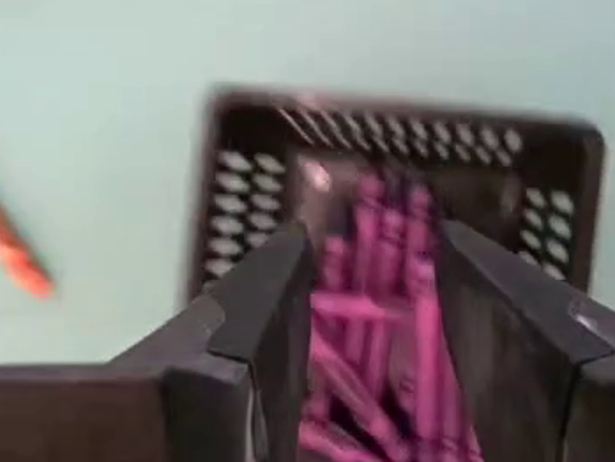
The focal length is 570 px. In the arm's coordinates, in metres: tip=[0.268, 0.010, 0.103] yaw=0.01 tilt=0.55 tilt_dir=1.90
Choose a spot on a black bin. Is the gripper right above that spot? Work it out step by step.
Black bin: at (394, 188)
Where the gripper would land: (401, 251)
Offset right in the picture ≈ -0.001 m
Offset up in the picture ≈ 0.022 m
Picture right, in the arm's axes = (cos(yaw), sin(yaw)) = (cos(0.01), sin(0.01)) = (1.000, 0.010)
Picture up, in the arm's axes = (-sin(yaw), cos(yaw)) = (-0.010, 1.000)
Move = offset right × picture right + offset up × picture up = -0.001 × (1.000, 0.010) + 0.022 × (-0.010, 1.000) = (-0.001, 0.022) m
New position = tip + move = (0.268, 0.010) + (-0.001, 0.022) = (0.267, 0.032) m
Distance to move = √((-0.001)² + 0.022²) = 0.022 m
Lined up (within 0.02 m)? 0.022 ≥ 0.02, so no
